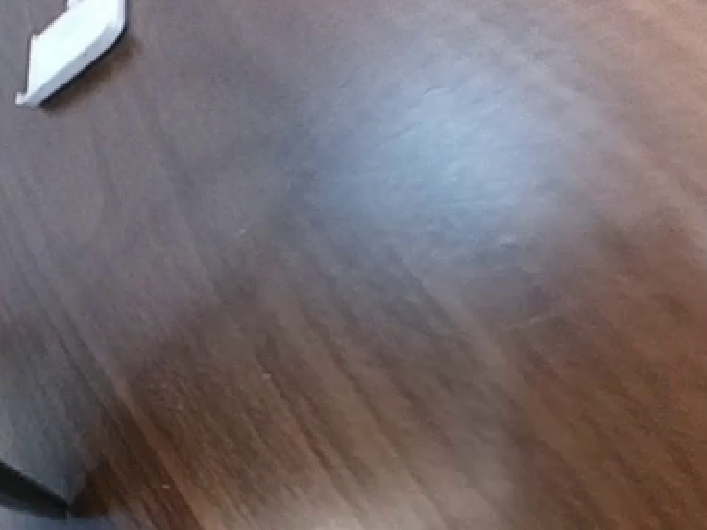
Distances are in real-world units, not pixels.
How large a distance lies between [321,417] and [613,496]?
59 millimetres

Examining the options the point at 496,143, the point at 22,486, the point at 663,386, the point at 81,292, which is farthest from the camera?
the point at 81,292

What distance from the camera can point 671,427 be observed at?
9.6 cm

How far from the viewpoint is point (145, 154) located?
172 mm

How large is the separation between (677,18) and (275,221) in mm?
94

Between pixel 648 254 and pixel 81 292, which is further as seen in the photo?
pixel 81 292

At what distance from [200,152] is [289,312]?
52 mm

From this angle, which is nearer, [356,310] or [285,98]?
[356,310]

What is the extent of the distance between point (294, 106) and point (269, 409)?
0.069 metres

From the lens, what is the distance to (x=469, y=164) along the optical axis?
4.87 inches

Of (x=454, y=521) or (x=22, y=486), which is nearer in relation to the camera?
(x=454, y=521)

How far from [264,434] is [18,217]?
0.127 m

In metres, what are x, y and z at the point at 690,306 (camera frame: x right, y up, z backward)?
(0.056, -0.006, -0.098)

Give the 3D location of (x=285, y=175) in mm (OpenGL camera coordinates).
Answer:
(-15, 20, -145)

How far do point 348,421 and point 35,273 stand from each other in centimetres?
12.1

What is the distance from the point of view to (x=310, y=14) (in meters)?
0.152

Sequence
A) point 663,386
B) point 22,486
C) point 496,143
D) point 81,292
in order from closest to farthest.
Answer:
point 663,386 < point 496,143 < point 22,486 < point 81,292

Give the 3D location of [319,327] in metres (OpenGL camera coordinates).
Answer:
(-0.007, -0.013, -0.133)

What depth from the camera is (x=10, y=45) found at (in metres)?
0.235

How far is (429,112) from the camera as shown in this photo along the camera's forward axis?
0.130 m

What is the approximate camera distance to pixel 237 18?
165 mm

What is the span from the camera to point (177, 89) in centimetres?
17.1

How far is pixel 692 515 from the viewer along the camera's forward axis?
90mm
